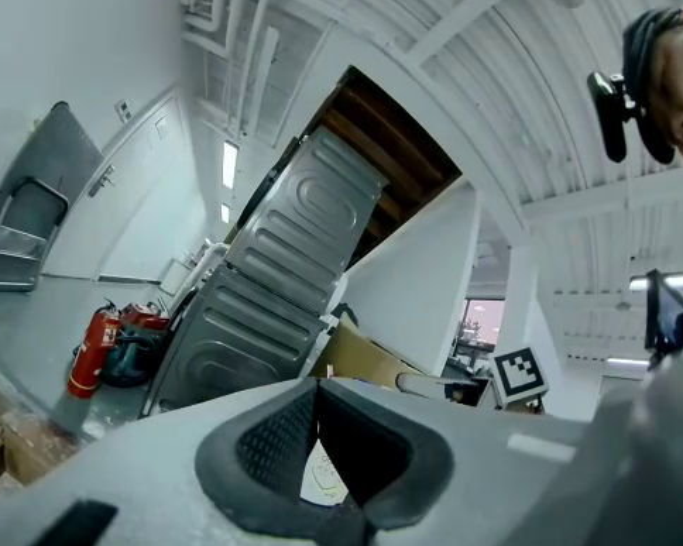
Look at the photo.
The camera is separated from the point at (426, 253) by 1.83 m.
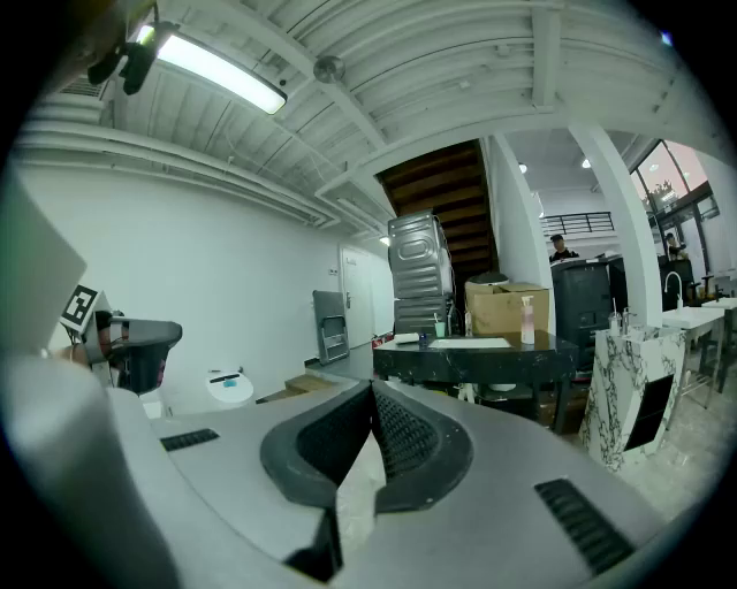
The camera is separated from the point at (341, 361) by 2.60 m.
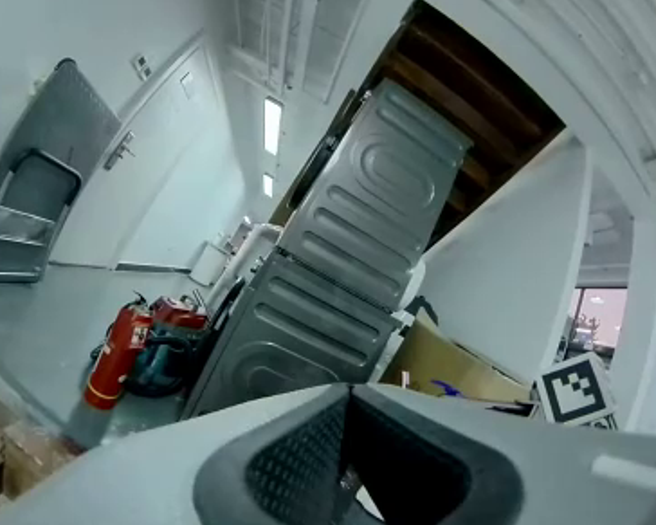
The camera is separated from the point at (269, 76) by 2.26 m.
